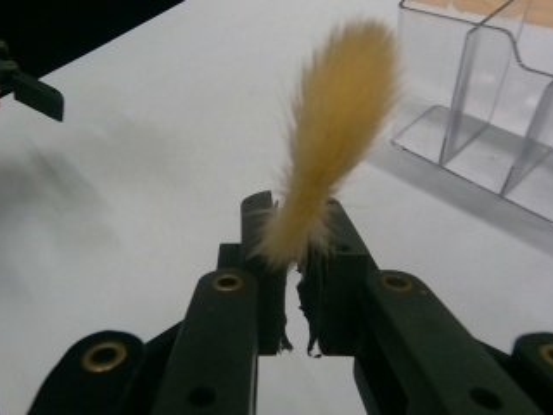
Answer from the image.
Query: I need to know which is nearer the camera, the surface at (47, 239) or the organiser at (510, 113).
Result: The organiser at (510, 113).
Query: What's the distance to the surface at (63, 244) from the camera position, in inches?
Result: Looks like 11.0 inches.
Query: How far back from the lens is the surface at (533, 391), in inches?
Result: Somewhere near 2.2 inches.
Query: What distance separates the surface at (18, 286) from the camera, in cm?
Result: About 26.1 centimeters.
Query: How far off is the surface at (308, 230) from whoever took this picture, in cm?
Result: 8.0 centimeters from the camera.
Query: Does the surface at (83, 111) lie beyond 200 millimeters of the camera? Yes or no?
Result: yes
